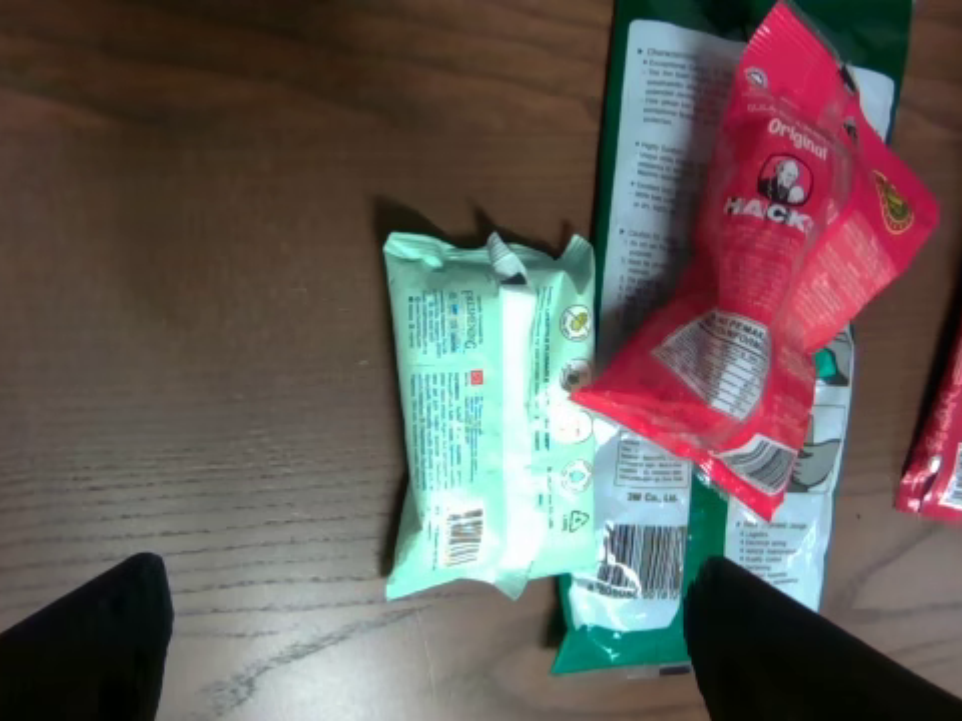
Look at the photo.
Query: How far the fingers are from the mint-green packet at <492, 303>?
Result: 138 mm
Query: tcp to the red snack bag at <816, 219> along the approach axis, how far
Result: 141 mm
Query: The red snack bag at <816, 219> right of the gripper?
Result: yes
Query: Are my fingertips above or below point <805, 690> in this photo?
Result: above
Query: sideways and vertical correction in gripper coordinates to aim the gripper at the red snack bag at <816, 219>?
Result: 129 mm right / 21 mm up
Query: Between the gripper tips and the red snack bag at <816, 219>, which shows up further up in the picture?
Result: the red snack bag at <816, 219>
